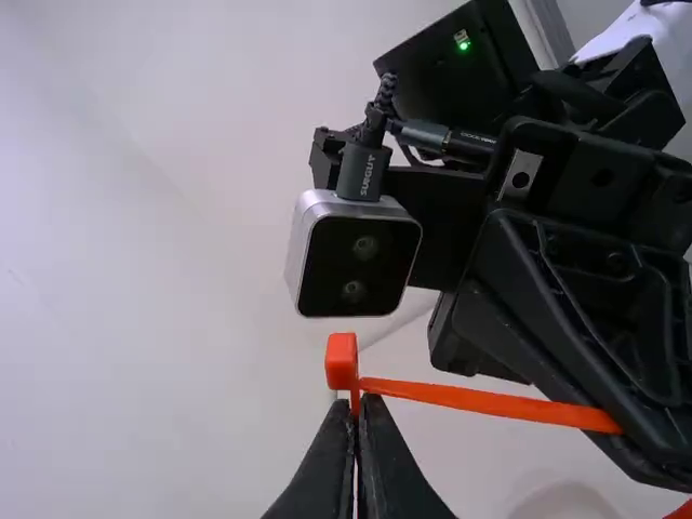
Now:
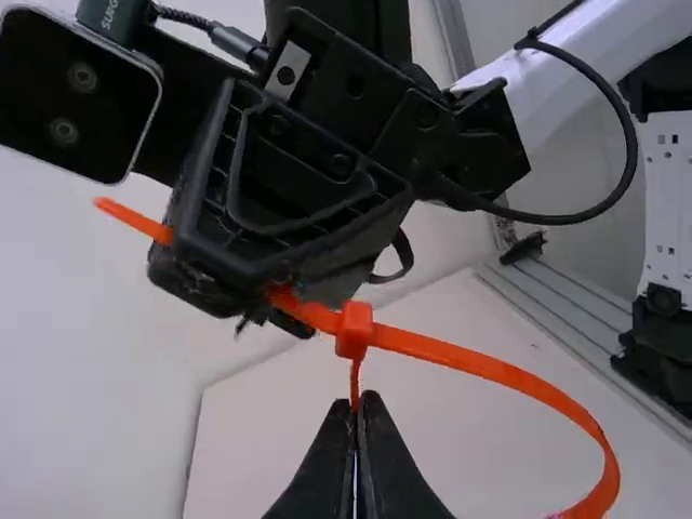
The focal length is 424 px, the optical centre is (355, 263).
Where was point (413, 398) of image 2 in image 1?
hidden
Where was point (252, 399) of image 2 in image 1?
[383, 371]
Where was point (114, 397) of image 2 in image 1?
[273, 378]
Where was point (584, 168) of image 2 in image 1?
out of view
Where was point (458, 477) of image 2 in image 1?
hidden
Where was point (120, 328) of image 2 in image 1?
[266, 320]
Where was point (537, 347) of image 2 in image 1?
hidden
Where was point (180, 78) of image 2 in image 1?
moved
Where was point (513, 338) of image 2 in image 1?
hidden
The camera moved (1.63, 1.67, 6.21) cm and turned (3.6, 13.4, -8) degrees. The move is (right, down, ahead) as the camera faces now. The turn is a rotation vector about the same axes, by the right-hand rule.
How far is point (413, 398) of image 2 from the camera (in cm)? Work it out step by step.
Same point in image 1: hidden, so can't triangulate
Depth ≈ 70.5 cm
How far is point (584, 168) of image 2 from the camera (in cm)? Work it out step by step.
Same point in image 1: out of view, so can't triangulate
Depth ≈ 99.6 cm
